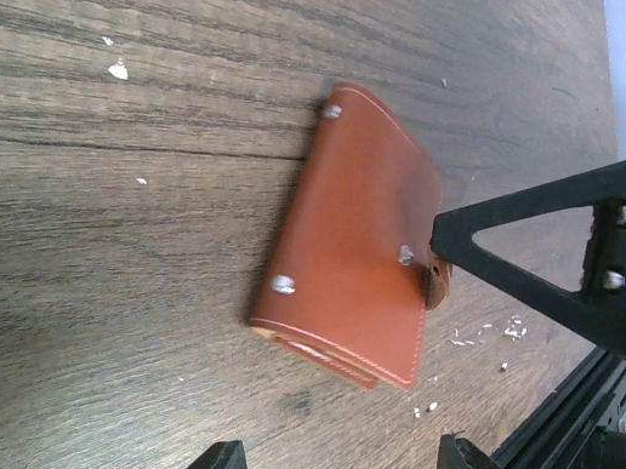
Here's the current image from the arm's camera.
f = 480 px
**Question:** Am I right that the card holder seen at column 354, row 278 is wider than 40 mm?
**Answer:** Yep

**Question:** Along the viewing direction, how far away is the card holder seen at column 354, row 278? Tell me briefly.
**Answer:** 177 mm from the camera.

